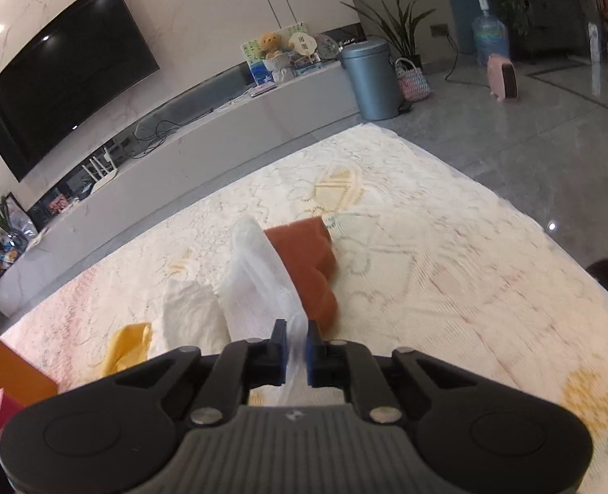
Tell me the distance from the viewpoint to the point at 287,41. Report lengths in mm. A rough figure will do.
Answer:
1379 mm.
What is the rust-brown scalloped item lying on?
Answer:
It is lying on the cream patterned cover.
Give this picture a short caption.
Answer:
A robot gripper holds a wispy white sheet over a cream patterned cover in a living room.
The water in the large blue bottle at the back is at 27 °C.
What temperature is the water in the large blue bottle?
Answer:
The water in that bottle is at 27 °C.
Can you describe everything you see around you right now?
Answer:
My black gripper is holding a thin, translucent white piece of material above a cream patterned surface, with a rust-brown scalloped item, a crumpled white piece and something yellow nearby. Beyond it are a long, low white ledge under a wall-mounted TV, a blue-grey bin and a potted plant. A large water bottle stands at the back on the grey tiled floor.
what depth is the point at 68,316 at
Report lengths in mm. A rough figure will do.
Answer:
376 mm.
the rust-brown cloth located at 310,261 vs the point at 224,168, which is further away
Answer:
The point at 224,168.
